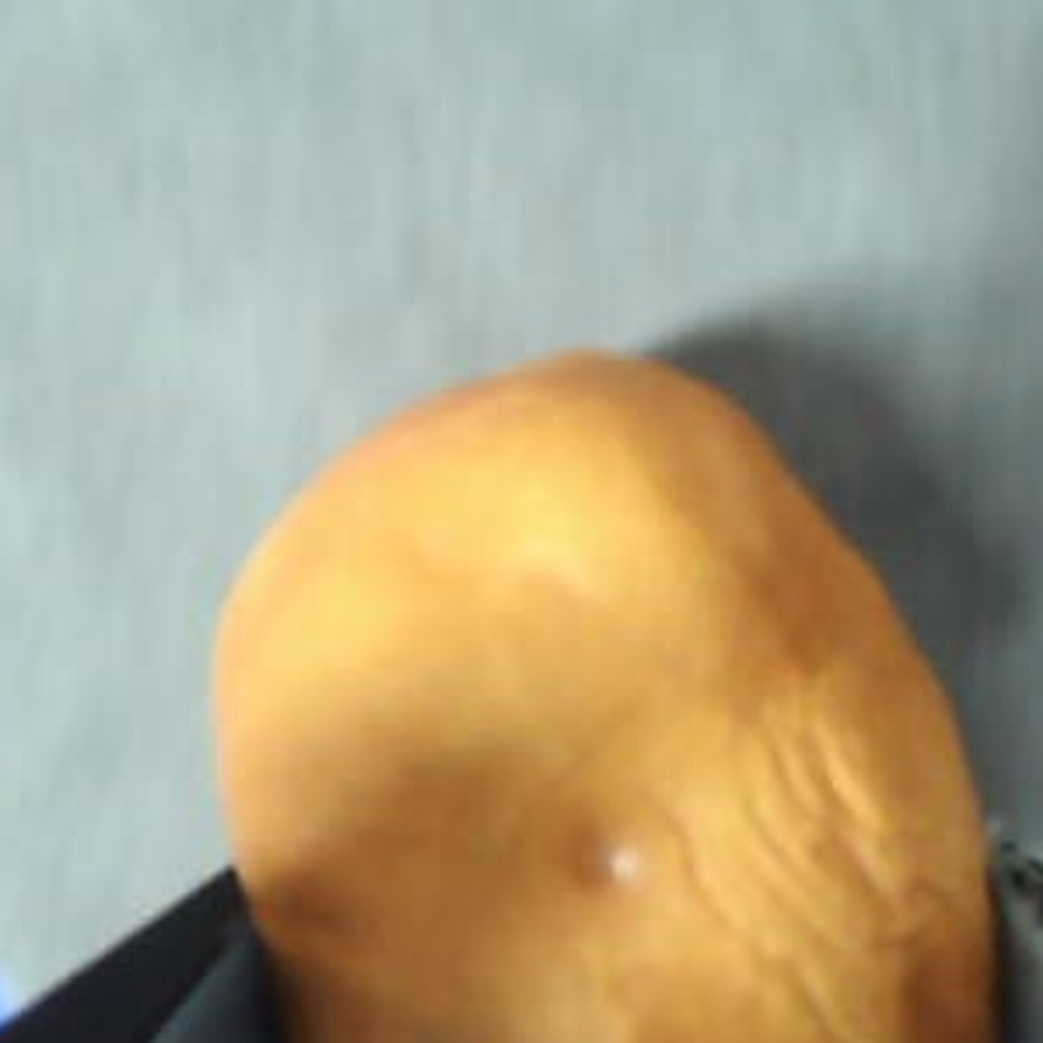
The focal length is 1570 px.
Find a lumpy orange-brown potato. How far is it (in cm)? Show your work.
Position in the image: (610, 845)
Endpoints: (289, 1000), (982, 827)
Size in pixels = √((982 - 289)² + (1000 - 827)²) = 714 px
Actual size ≈ 5.0 cm
Distance = focal length × actual size / size in pixels = 1570 × 5.0 / 714 = 11.0 cm
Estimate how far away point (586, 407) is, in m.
0.110
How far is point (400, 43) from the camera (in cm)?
14.5
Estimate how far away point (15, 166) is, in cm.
15.0
